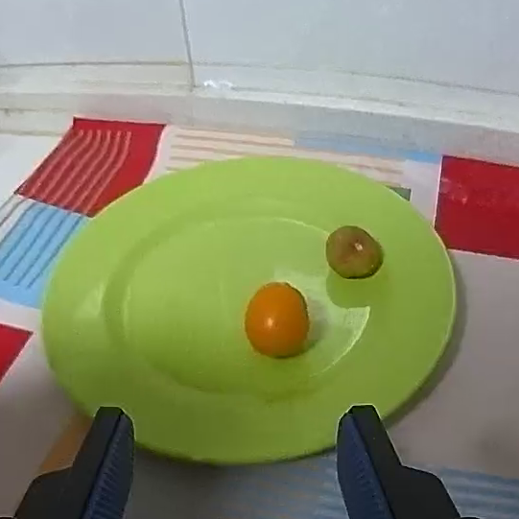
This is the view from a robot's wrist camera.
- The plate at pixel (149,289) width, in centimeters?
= 21.2
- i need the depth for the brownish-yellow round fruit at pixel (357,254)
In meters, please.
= 0.309
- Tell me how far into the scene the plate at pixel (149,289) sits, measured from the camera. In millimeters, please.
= 328
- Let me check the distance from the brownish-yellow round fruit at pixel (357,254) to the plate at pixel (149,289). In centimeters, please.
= 11.6
